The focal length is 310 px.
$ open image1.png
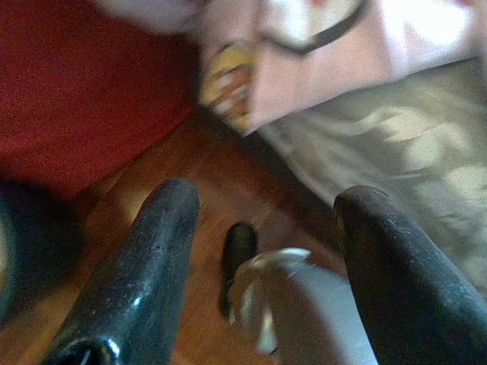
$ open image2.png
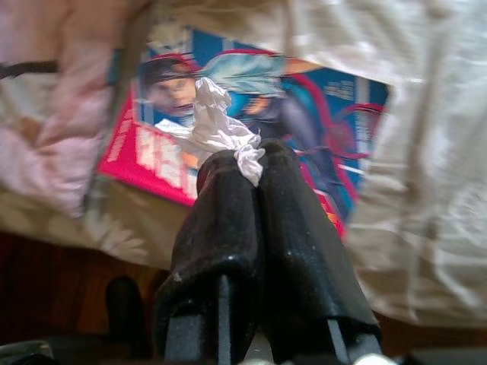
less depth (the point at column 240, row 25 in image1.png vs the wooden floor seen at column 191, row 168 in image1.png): the point at column 240, row 25 in image1.png
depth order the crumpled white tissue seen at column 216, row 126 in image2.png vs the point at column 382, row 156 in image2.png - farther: the point at column 382, row 156 in image2.png
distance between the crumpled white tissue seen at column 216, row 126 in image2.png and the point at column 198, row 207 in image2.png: 4 cm
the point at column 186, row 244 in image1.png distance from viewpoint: 8 cm
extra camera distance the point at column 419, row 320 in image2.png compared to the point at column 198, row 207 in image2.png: 22 cm
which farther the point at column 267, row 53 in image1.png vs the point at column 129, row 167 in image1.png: the point at column 129, row 167 in image1.png
